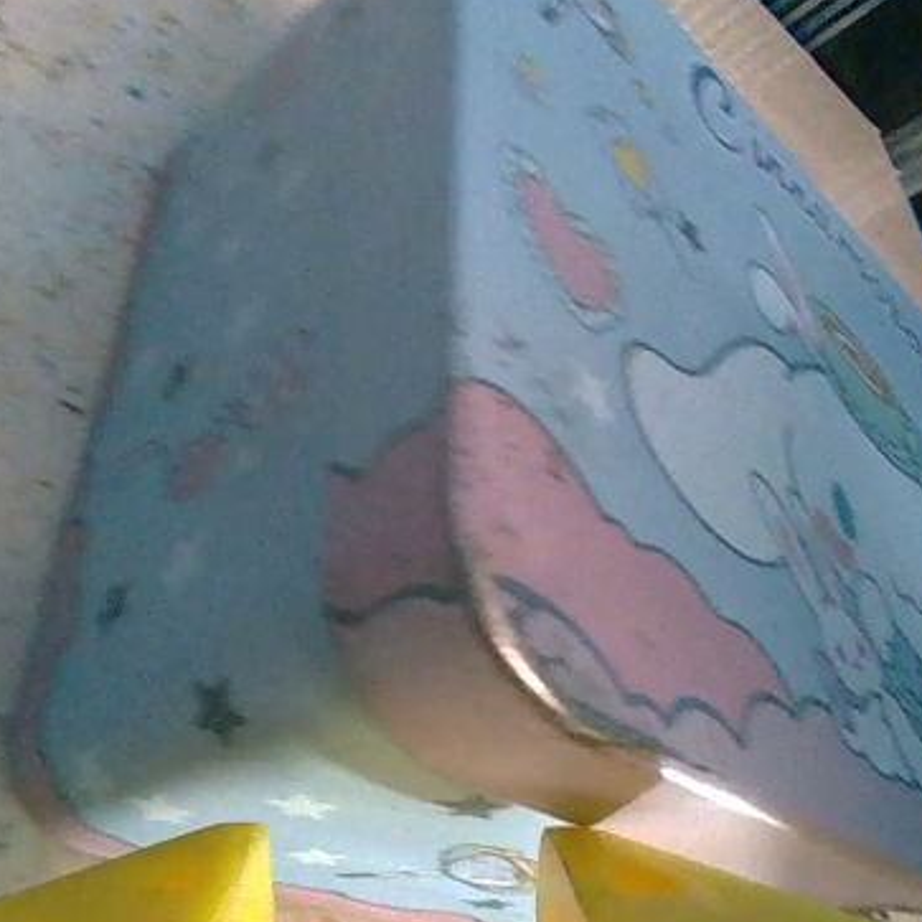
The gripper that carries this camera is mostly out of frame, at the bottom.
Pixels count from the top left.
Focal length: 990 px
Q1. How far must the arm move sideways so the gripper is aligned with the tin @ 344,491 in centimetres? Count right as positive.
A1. -0.5

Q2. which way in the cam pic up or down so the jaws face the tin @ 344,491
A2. up

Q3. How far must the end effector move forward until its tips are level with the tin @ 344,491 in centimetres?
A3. 0.9

